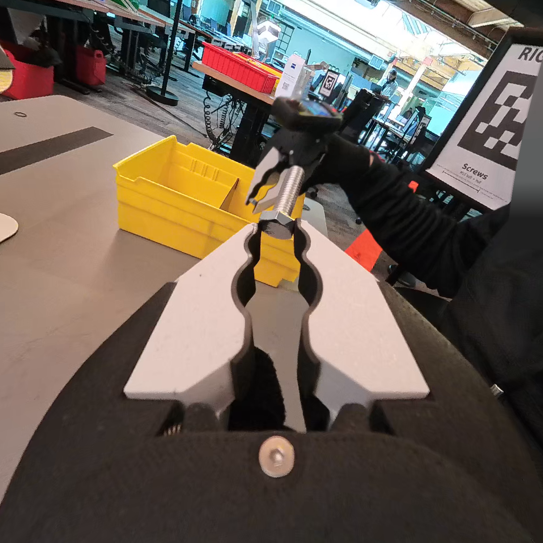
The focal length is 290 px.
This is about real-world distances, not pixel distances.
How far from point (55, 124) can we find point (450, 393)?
32.11 inches

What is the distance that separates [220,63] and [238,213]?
149.2cm

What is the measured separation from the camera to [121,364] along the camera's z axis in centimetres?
7.1

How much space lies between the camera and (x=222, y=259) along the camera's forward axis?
10.5cm

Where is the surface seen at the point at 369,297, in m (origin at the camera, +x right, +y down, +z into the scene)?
(0.030, 0.007, 0.088)

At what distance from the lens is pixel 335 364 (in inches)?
2.74

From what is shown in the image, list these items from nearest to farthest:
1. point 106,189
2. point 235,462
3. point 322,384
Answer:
point 235,462
point 322,384
point 106,189

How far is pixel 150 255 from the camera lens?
17.07 inches

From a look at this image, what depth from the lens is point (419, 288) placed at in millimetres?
2183

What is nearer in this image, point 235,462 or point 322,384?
point 235,462

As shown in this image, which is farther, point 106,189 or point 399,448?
point 106,189

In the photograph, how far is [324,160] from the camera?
439 mm

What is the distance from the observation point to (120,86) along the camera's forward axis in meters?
3.28

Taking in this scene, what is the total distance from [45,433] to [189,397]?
1.06 inches

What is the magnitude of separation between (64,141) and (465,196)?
83.4 centimetres

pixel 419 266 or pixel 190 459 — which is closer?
pixel 190 459

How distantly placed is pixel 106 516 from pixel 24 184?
0.56 meters

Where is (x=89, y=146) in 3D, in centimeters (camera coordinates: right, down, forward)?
(-37.6, -26.4, 60.2)

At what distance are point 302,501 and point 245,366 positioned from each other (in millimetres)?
31

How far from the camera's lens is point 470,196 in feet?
1.96

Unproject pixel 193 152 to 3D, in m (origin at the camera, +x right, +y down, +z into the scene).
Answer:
(-0.149, -0.233, 0.554)

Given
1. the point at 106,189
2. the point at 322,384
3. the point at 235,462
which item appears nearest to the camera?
the point at 235,462

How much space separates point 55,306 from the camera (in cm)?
32.5
